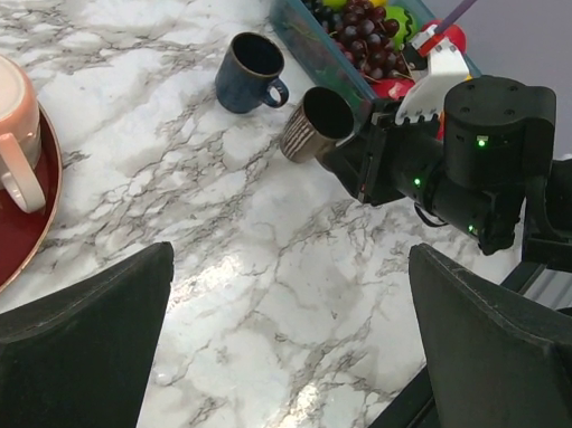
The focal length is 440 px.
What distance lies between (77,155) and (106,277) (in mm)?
366

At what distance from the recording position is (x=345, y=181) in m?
0.450

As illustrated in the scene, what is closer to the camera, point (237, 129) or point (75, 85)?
point (75, 85)

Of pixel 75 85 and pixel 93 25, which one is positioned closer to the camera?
pixel 75 85

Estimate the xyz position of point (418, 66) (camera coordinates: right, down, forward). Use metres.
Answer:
(0.109, -0.122, 0.352)

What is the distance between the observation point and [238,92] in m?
0.497

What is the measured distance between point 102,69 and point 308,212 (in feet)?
0.918

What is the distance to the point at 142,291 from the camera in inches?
5.00

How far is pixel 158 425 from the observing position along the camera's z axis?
1.213 feet

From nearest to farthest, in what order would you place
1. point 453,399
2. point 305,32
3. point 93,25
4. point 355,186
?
point 453,399
point 355,186
point 93,25
point 305,32

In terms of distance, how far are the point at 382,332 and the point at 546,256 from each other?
9.06 inches

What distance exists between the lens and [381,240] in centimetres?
54.9

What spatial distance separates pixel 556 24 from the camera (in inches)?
23.89

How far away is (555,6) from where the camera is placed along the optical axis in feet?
1.965

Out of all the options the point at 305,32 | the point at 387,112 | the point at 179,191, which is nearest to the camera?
the point at 387,112

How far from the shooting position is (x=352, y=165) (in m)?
0.437

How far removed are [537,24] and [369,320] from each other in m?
0.512

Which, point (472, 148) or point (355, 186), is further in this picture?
point (355, 186)

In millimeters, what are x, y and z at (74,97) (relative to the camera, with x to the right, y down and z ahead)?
(-219, -121, 458)

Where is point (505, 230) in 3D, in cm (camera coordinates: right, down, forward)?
(17.0, 1.3, 33.1)

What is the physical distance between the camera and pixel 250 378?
1.363ft

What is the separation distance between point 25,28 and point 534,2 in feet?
2.205

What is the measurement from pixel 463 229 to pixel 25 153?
359 millimetres
